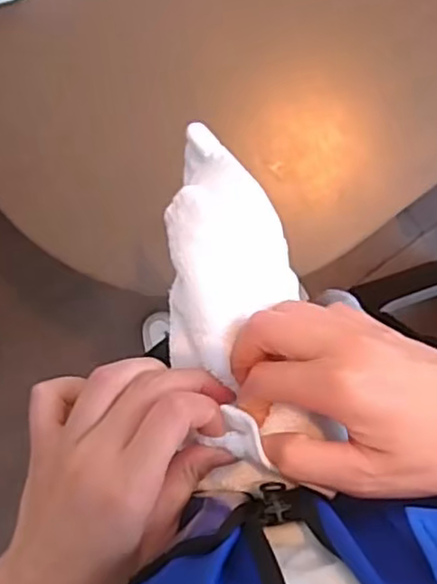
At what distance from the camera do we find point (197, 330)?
1.042ft

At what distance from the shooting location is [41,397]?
0.311 metres

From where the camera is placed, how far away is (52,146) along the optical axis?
613 millimetres

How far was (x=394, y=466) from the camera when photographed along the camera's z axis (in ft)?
0.888

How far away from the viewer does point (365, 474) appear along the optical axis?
0.893 feet

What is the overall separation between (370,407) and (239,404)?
68 mm

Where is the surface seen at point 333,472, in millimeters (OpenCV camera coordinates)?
(48, 75, 276)

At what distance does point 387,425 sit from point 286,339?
5.7 centimetres

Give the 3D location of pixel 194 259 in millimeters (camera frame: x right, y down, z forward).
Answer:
(-10, -14, 302)

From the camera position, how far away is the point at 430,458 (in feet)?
0.887

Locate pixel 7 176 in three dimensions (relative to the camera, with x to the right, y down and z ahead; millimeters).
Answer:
(-183, -100, 602)

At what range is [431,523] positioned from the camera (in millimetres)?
243

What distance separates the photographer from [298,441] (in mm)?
280

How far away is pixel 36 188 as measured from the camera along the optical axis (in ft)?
1.999

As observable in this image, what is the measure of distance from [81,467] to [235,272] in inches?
4.28
